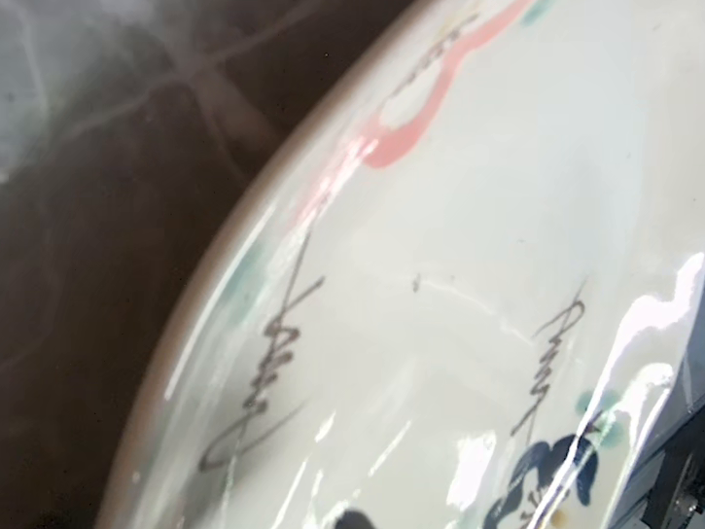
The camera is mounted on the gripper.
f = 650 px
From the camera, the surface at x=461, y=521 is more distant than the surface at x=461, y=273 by 4 centimetres.
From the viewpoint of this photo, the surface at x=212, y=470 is 10 centimetres away.
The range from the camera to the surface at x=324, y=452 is 12 centimetres.
